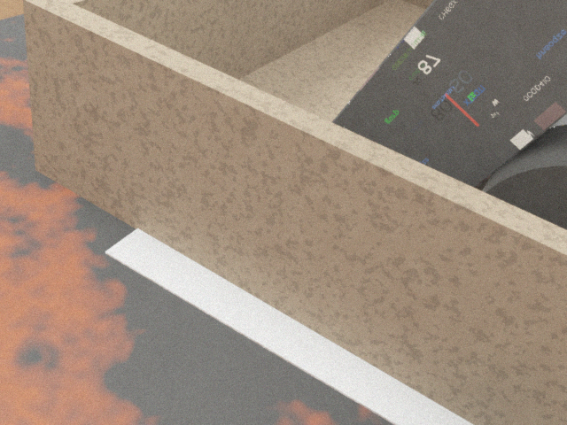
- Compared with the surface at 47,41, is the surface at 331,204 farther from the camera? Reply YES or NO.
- NO
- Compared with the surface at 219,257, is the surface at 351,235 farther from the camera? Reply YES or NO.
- NO
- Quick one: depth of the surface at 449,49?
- about 0.213 m
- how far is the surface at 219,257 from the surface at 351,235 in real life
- about 0.059 m
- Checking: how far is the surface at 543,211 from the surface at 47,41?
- about 0.185 m
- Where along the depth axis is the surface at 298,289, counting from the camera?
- about 0.214 m
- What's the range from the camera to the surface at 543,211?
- about 0.206 m
